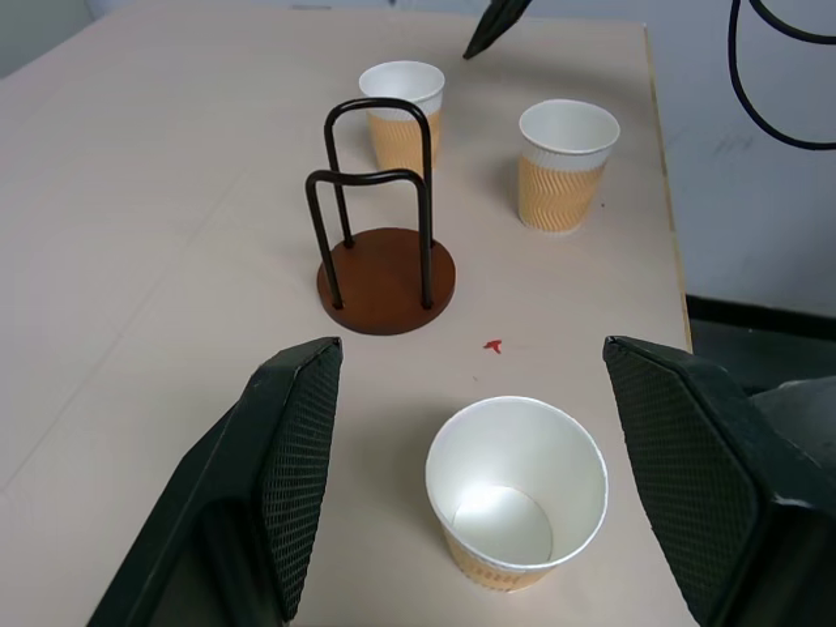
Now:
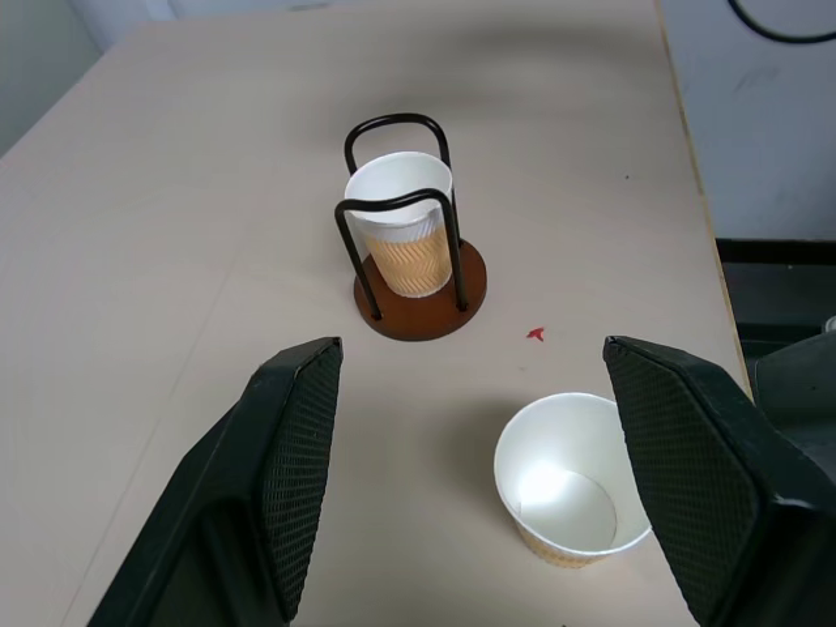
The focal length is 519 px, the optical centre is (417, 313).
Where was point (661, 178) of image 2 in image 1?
[637, 213]
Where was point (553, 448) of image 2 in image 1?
[496, 459]
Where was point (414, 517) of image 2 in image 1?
[343, 515]
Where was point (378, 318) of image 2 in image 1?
[339, 307]
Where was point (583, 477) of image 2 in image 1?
[520, 493]
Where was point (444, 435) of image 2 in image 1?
[387, 434]
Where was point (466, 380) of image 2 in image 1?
[418, 382]
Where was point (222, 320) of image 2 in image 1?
[175, 291]
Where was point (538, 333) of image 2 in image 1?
[496, 345]
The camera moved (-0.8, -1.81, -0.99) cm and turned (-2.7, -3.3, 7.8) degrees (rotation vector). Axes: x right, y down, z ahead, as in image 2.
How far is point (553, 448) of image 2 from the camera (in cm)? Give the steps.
In image 1: (496, 459)
Lens distortion: small
With the camera's turn undone = (496, 459) rotated by (2.7, 3.3, -7.8) degrees = (543, 420)
Parallax in y = 420 - 448 = -28 px
Pixels from centre = 420 - 313 = 107 px
Depth = (focal length · move down - pixels from centre · move ahead) / parallax = (519 · (-1.81) - 107 · (-0.99)) / (-28) = (-939.39 - (-105.93)) / (-28) = -833.46 / (-28) = 29.8 cm
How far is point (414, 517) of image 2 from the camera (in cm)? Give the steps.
In image 1: (343, 515)
Lens distortion: small
With the camera's turn undone = (343, 515) rotated by (2.7, 3.3, -7.8) degrees = (400, 492)
Parallax in y = 492 - 517 = -25 px
Pixels from centre = 492 - 313 = 179 px
Depth = (focal length · move down - pixels from centre · move ahead) / parallax = (519 · (-1.81) - 179 · (-0.99)) / (-25) = (-939.39 - (-177.21)) / (-25) = -762.18 / (-25) = 30.5 cm
